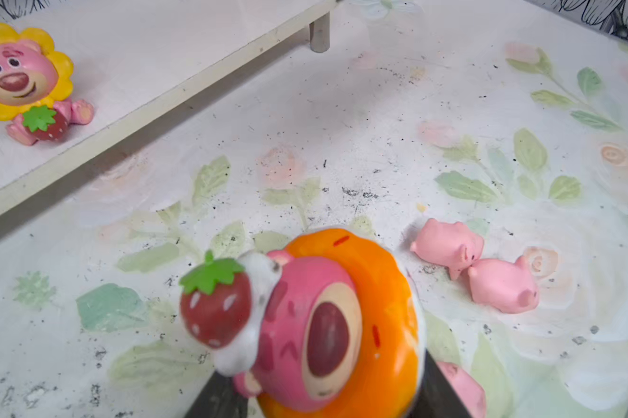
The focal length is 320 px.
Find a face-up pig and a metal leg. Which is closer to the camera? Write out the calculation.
Face-up pig: pixel (447, 245), depth ≈ 22.5 cm
Metal leg: pixel (320, 28), depth ≈ 37.4 cm
Depths: 22.5 < 37.4
Answer: face-up pig
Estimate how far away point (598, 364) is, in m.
0.208
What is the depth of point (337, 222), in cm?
26.4
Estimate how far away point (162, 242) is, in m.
0.252
